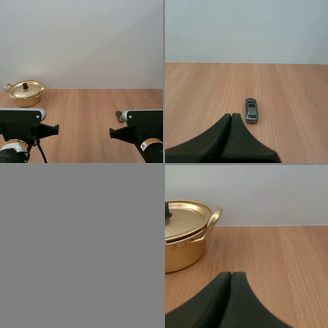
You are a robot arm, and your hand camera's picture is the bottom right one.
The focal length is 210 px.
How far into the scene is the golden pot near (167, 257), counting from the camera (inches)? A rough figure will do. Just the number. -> 13
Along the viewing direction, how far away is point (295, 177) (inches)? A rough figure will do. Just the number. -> 17
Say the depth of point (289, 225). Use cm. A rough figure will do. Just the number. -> 50
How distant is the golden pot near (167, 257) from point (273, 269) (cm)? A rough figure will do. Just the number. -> 17
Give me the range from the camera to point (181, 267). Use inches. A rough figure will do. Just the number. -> 14
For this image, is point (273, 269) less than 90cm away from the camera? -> Yes
